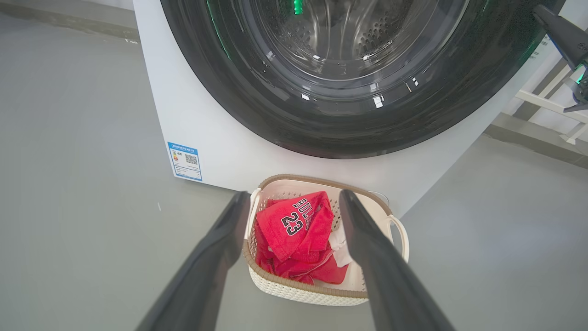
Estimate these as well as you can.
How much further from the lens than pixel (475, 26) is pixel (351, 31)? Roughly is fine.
8 cm farther.
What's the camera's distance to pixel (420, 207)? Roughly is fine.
70 cm.
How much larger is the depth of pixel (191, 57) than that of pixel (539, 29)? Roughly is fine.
10 cm behind.
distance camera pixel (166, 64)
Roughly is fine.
It's roughly 39 cm from the lens.
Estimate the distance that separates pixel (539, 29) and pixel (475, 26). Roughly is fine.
Best guess: 7 cm.
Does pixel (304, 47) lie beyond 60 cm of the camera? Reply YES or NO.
NO
